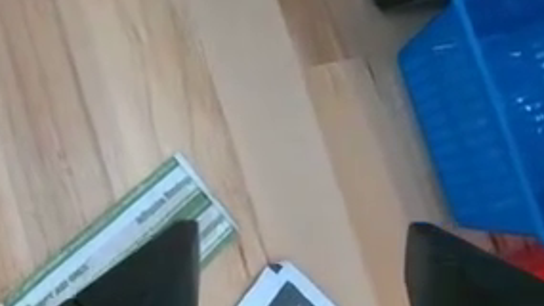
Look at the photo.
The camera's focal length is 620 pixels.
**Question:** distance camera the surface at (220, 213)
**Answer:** 24.4 cm.

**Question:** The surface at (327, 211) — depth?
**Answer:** 26.9 cm.

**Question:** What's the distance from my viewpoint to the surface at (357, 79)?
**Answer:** 29.3 cm.

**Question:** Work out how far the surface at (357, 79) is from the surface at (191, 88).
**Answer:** 8.5 cm.

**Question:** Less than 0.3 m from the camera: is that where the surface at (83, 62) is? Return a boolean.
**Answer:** True

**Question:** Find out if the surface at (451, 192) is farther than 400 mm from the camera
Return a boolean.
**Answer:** False

